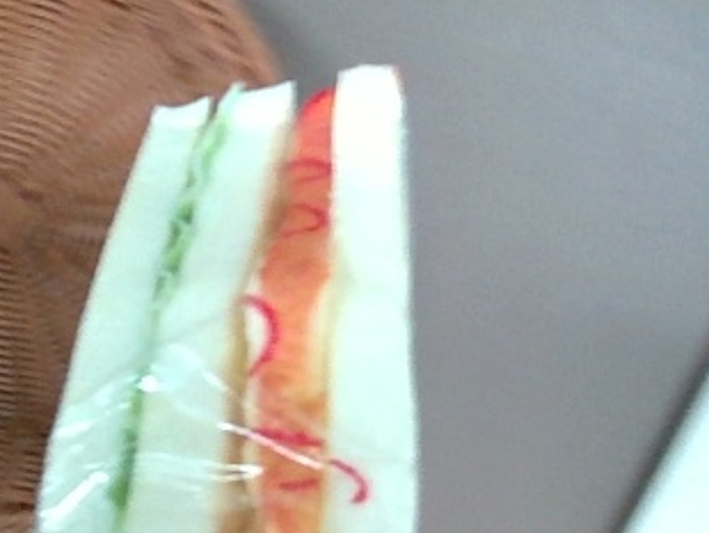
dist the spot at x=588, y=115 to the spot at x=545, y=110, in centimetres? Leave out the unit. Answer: 1.9
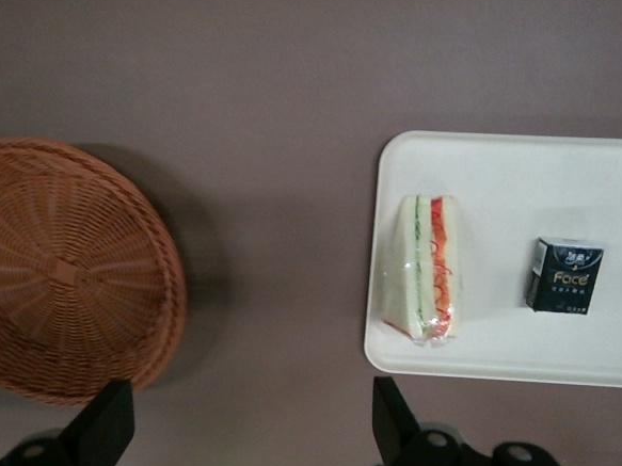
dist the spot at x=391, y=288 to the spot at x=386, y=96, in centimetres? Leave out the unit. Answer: 19.2
